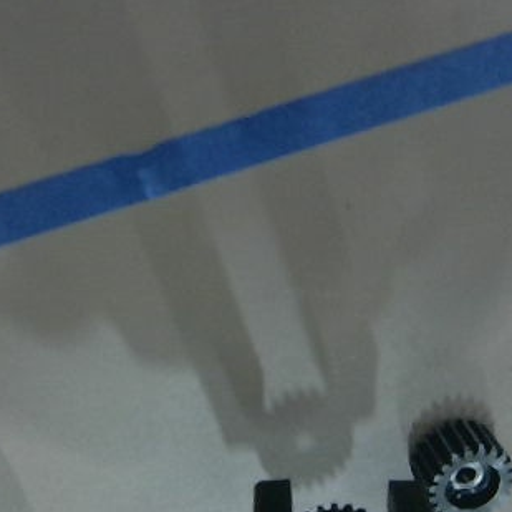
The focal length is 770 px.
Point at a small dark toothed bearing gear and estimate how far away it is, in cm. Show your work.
Location: (461, 461)
Edges: (436, 426), (489, 511)
Size in pixels = √((489 − 436)² + (511 − 426)²) = 100 px
True size ≈ 2.3 cm
Distance from the camera = focal length × true size ÷ size in pixels = 770 × 2.3 ÷ 100 = 17.7 cm
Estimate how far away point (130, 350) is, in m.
0.156
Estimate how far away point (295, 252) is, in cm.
15.5
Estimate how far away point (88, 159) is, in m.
0.140
